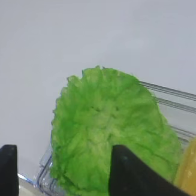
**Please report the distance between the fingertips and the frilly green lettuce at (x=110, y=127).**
168 mm.

